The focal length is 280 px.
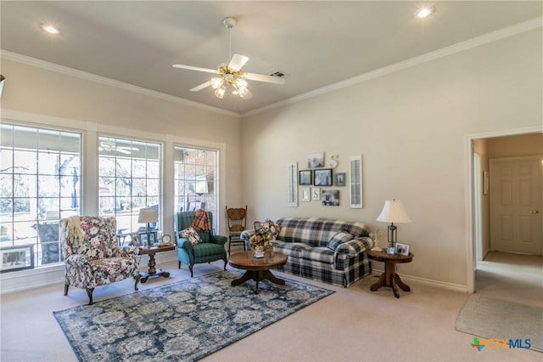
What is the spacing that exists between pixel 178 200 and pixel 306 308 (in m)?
3.69

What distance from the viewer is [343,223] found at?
15.7 feet

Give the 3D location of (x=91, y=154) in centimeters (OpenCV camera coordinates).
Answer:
(-298, -44, 470)

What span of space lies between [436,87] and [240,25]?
287cm

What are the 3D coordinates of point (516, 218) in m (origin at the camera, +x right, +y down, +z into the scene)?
(5.31, 0.82, 6.16)

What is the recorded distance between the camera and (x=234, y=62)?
2.90 m

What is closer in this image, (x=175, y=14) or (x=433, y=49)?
(x=175, y=14)

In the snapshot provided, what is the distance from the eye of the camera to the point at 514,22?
3369mm

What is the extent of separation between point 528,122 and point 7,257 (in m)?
7.04

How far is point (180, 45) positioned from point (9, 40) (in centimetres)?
214

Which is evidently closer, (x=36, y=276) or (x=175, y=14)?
(x=175, y=14)

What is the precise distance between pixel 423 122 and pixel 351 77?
1.44 m

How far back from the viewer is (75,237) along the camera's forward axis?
153 inches

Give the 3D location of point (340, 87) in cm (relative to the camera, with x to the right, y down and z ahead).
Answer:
(125, -168, 513)

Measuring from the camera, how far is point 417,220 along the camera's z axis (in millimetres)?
4219

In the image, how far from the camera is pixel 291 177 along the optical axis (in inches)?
230

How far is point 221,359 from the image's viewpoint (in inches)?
91.7

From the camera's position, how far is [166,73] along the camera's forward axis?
4645 millimetres

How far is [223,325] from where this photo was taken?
2.89m

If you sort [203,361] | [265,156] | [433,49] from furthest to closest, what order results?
1. [265,156]
2. [433,49]
3. [203,361]

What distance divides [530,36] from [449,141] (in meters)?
1.45

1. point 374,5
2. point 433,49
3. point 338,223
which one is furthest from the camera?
point 338,223
